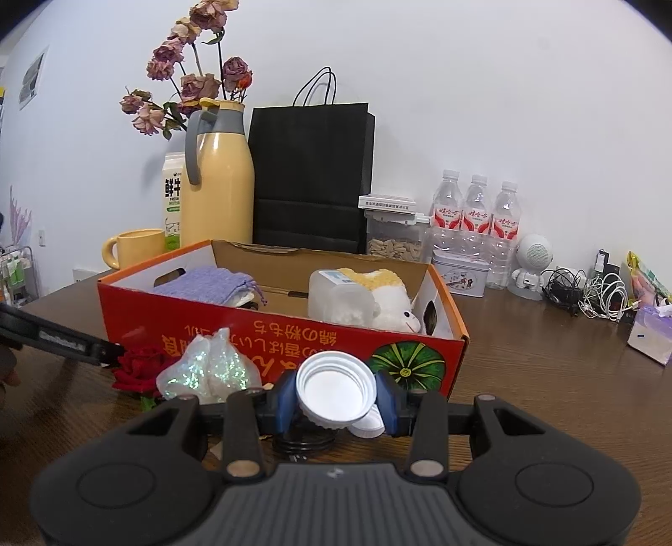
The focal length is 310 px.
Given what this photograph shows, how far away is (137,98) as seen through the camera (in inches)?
20.10

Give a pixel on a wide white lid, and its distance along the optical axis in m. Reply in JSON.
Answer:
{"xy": [336, 388], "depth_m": 0.121}

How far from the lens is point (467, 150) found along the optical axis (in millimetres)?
560

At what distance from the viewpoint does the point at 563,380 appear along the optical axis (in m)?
0.272

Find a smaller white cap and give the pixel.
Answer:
(368, 424)

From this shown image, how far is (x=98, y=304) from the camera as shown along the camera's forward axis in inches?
13.90

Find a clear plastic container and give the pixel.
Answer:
(340, 300)

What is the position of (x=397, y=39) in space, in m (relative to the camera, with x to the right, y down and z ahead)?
(0.134, -0.584, 0.499)

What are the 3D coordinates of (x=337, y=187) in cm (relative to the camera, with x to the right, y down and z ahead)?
(0.0, -21.1, 54.6)

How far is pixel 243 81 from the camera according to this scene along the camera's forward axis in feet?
1.365

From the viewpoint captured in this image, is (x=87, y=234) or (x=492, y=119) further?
(x=87, y=234)

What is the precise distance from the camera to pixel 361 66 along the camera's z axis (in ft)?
1.784

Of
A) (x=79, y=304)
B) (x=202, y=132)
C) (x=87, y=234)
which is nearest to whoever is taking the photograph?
(x=79, y=304)

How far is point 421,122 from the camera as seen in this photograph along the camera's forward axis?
0.563 metres

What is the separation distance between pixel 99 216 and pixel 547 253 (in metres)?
1.350

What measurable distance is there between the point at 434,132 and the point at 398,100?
0.106 m

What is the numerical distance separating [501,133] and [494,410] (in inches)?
26.19

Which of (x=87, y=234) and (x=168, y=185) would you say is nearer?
(x=168, y=185)

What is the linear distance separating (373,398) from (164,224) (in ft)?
2.088

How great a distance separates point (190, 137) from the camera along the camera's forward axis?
39.4cm

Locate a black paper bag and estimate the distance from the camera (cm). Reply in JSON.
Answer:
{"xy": [311, 176], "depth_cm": 55.5}
